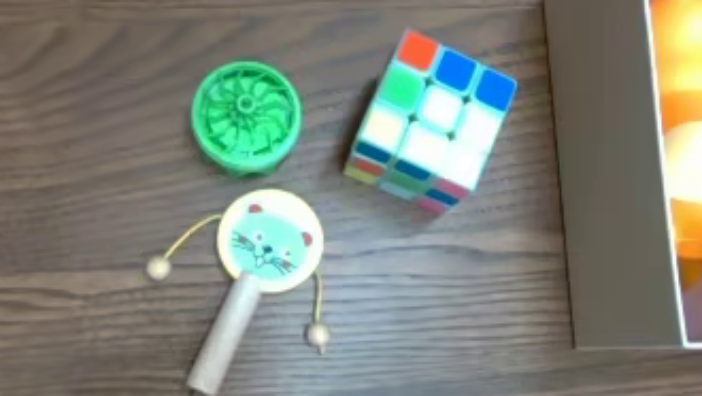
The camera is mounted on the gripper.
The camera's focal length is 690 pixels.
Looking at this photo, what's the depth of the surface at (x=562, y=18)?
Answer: ~366 mm
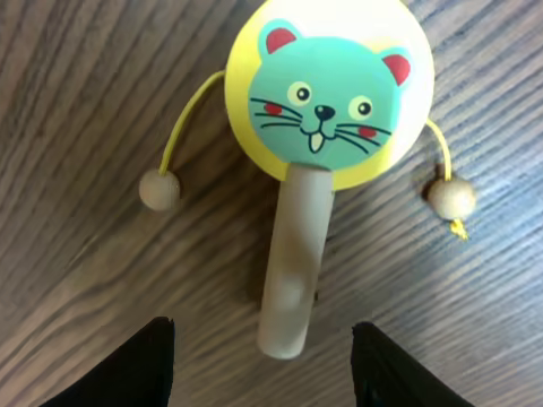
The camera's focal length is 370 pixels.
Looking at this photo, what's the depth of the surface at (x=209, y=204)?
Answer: ~114 mm
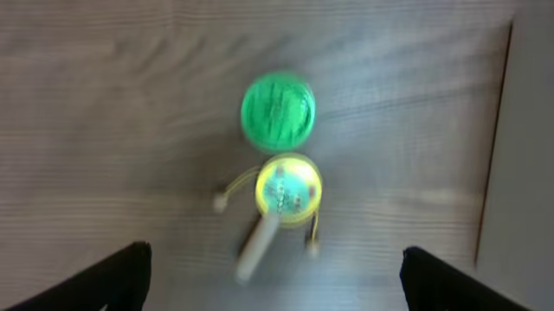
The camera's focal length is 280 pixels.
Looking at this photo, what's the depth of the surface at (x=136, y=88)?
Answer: ~218 mm
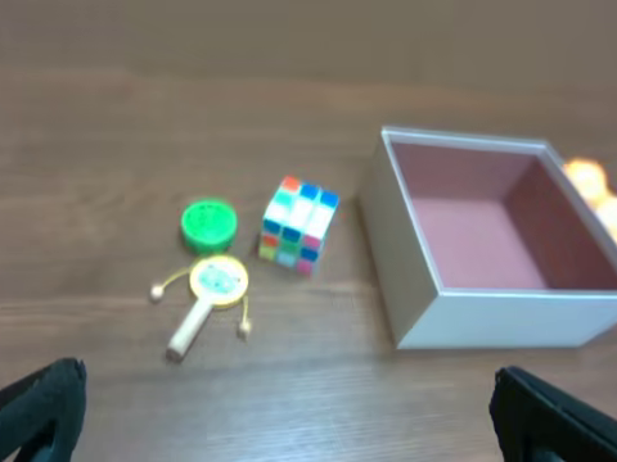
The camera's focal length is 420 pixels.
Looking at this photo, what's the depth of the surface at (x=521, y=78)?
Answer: ~731 mm
